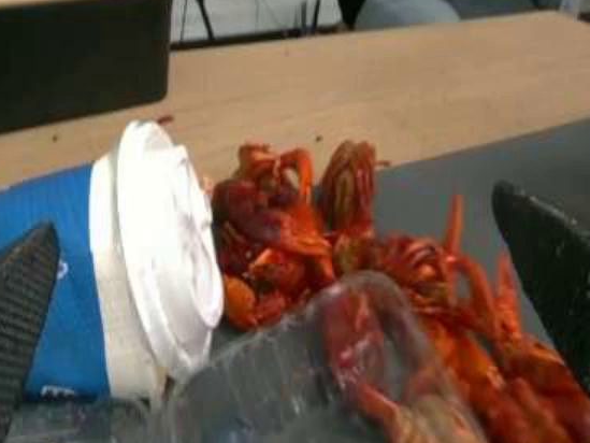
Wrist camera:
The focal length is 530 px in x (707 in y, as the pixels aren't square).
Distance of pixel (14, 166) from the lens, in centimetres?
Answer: 35.4 cm.
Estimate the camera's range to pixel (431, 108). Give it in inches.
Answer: 20.2 in.
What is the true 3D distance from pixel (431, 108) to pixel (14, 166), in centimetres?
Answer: 37.0 cm.
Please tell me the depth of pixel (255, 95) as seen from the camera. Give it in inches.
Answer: 19.2 in.
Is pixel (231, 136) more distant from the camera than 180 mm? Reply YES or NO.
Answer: YES.
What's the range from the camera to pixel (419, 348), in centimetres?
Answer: 21.1 cm.
